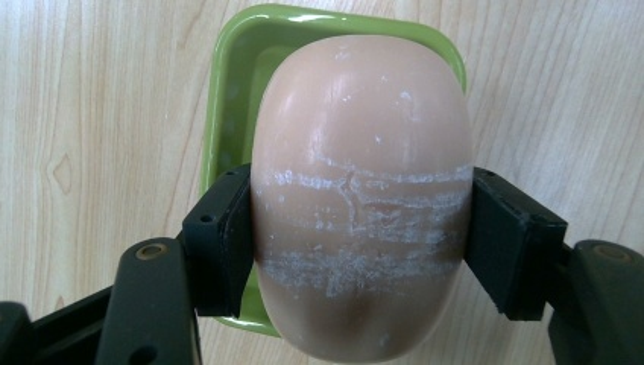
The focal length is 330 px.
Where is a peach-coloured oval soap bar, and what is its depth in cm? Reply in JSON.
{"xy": [360, 174], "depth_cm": 6.8}
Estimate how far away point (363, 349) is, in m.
0.080
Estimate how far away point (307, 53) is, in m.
0.076
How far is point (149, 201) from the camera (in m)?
0.172
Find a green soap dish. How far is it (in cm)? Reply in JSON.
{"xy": [269, 29], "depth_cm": 12.1}
